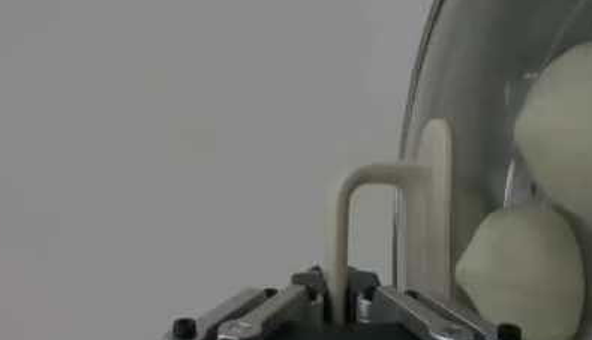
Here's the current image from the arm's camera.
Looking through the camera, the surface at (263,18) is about 49.8 centimeters away.
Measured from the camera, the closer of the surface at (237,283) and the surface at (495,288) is the surface at (495,288).
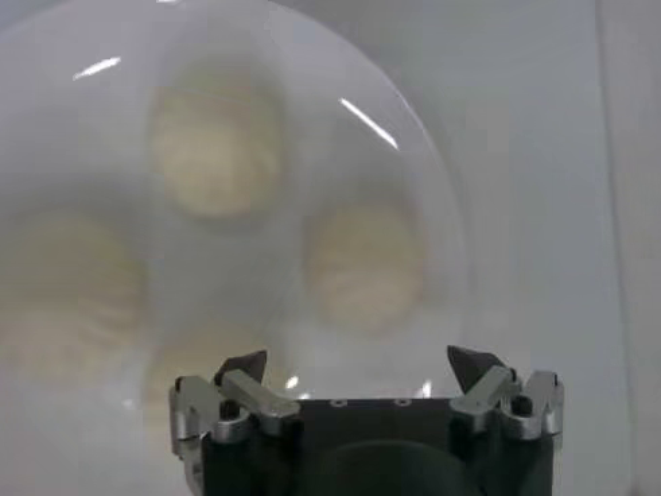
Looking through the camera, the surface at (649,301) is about 37.5 centimeters away.
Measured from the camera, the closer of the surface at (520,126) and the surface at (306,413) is the surface at (306,413).
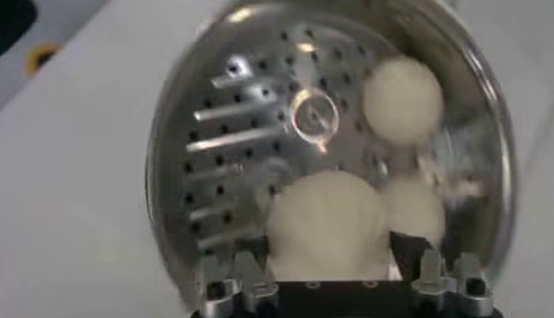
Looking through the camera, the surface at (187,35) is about 46.9 centimeters away.
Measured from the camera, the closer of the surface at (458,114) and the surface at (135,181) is the surface at (458,114).
